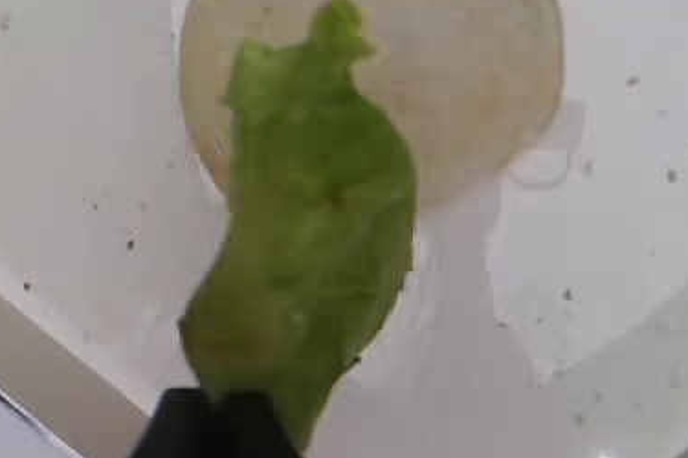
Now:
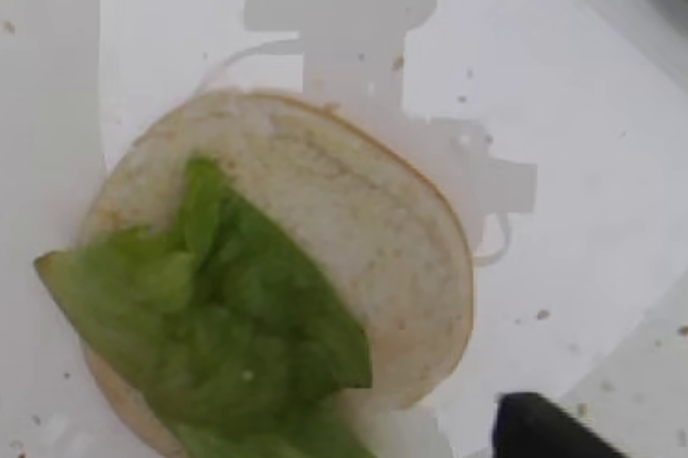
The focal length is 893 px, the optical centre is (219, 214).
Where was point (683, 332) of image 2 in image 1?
out of view
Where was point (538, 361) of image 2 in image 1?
[623, 127]
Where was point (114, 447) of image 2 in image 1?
[216, 231]
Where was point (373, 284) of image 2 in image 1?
[463, 46]
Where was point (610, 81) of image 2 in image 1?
out of view
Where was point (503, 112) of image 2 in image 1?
out of view
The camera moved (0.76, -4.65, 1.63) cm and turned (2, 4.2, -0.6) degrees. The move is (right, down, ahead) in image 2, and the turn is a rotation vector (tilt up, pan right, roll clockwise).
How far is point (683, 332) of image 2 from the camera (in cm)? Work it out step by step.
Match in image 1: out of view, so can't triangulate
Depth ≈ 20.3 cm
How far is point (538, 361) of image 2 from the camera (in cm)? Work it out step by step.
Match in image 1: (623, 127)
Lens distortion: small
Corrected for the turn = (623, 127) rotated by (-2, -4.2, 0.6) degrees = (546, 164)
Disparity in y = 164 - 361 = -197 px
Pixels from centre = 164 - 214 = -50 px
Depth = (focal length * move down - pixels from centre * move ahead) / disparity = (893 * (-4.65) - (-50) * 1.63) / (-197) = (-4152.45 - (-81.5)) / (-197) = -4070.95 / (-197) = 20.7 cm
